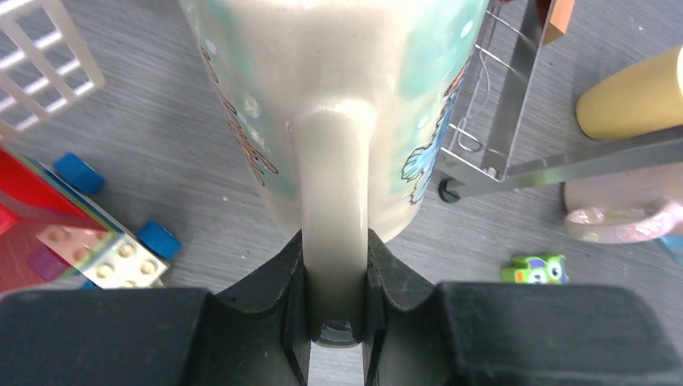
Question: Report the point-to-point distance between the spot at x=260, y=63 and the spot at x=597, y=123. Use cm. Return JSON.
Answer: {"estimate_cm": 43.7}

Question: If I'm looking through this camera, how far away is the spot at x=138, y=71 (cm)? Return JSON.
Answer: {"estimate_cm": 24.9}

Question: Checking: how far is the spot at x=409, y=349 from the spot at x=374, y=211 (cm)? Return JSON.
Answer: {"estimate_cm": 8.0}

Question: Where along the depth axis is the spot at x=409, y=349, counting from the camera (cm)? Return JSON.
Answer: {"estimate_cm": 5.0}

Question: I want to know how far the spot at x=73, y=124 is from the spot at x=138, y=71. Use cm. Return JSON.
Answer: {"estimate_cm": 5.7}

